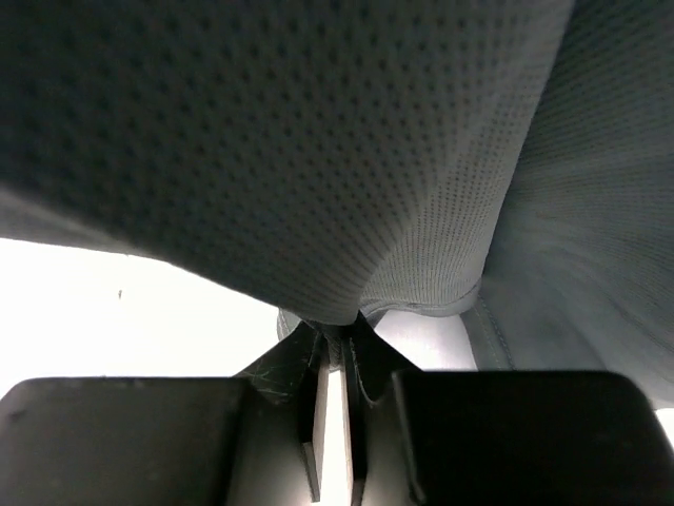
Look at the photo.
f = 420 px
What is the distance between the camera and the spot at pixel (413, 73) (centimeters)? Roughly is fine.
The depth is 7 centimeters.
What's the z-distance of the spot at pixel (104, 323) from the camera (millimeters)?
Roughly 313 millimeters from the viewpoint.
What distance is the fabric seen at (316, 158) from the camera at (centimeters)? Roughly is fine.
Around 8 centimeters.
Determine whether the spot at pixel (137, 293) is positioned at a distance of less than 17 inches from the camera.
Yep.
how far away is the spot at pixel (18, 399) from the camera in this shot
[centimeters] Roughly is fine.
Approximately 3 centimeters.
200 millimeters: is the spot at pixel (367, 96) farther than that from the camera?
Nope.
